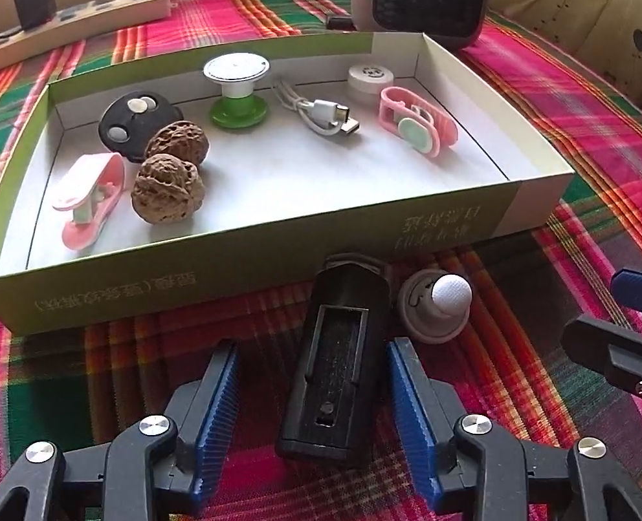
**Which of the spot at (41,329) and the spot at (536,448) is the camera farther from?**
spot at (41,329)

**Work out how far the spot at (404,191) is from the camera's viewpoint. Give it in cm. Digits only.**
18.0

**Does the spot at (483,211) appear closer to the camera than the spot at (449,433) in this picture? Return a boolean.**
False

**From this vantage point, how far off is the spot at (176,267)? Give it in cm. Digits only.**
11.7

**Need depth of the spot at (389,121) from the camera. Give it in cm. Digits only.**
20.8

